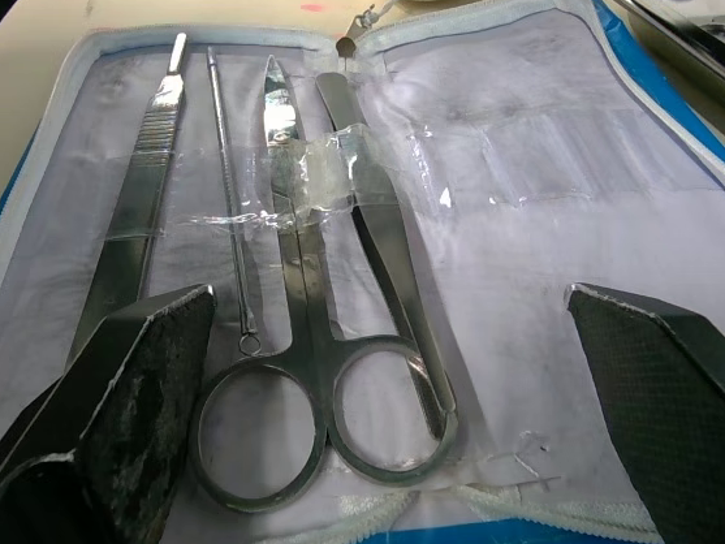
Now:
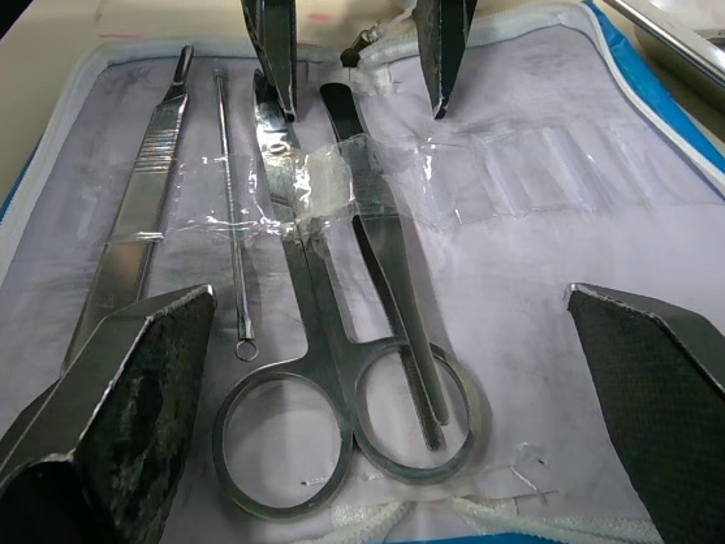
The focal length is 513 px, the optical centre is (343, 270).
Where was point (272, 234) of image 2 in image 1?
[272, 227]
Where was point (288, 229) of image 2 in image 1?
[287, 221]
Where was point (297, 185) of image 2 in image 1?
[296, 176]
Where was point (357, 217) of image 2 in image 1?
[357, 208]
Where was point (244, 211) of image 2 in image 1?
[243, 203]
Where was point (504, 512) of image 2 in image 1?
[508, 498]
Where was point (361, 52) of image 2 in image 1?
[356, 41]
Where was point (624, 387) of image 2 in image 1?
on the gripper
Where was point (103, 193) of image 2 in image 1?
[101, 188]
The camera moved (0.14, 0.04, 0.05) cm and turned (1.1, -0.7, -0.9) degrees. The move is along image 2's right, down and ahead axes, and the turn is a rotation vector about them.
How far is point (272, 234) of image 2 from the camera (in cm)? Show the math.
Same point in image 1: (272, 227)
Lens distortion: small
With the camera's turn undone = (272, 227) rotated by (-1.1, 0.7, 0.9) degrees = (279, 236)
Parallax in x = 279 - 272 = 7 px, too small to triangulate
Depth by eye: about 11.6 cm
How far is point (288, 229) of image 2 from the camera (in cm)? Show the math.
Same point in image 1: (287, 221)
Lens distortion: small
With the camera's turn undone = (287, 221) rotated by (-1.1, 0.7, 0.9) degrees = (294, 230)
Parallax in x = 294 - 288 = 6 px, too small to triangulate
Depth by eye: about 11.6 cm
